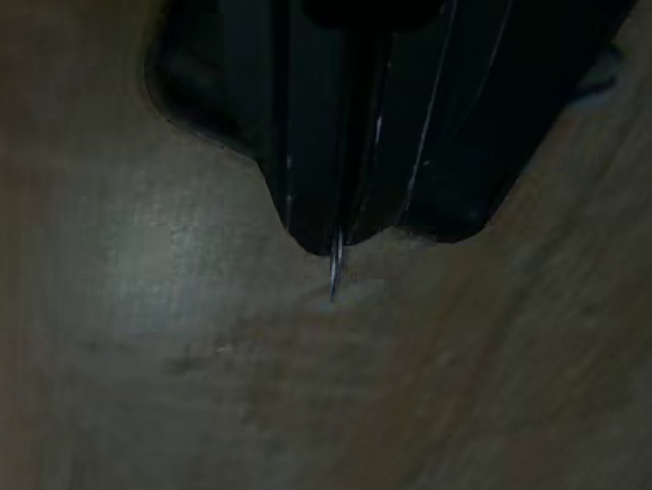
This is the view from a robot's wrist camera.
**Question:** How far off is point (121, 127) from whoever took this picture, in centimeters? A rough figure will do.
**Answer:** about 14 centimeters

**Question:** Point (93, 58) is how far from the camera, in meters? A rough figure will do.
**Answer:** about 0.13 meters

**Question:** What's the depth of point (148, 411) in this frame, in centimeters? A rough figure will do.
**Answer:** about 18 centimeters

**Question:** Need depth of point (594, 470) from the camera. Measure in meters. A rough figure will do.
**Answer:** about 0.22 meters

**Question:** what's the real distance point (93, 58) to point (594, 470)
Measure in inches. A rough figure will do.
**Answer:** about 8 inches

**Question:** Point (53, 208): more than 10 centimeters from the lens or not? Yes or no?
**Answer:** yes

